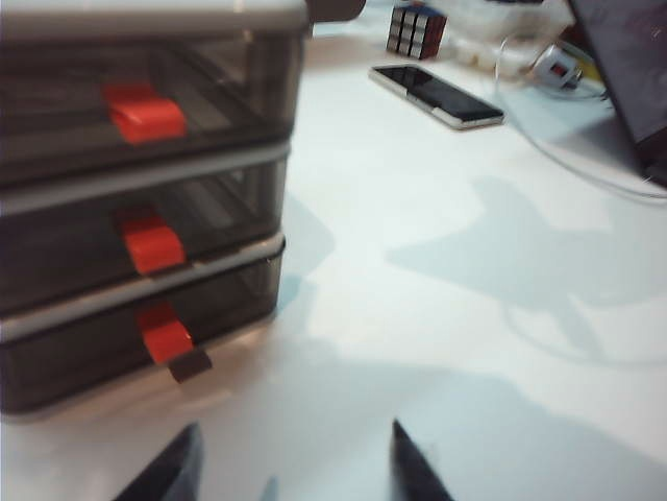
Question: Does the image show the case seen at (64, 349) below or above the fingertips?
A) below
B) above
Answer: B

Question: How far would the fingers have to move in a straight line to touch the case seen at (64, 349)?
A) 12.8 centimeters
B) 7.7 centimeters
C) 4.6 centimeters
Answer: A

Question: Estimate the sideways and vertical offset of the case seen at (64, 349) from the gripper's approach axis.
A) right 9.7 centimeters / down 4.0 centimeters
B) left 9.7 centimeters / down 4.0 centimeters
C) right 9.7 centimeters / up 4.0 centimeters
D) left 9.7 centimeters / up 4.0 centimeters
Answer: B

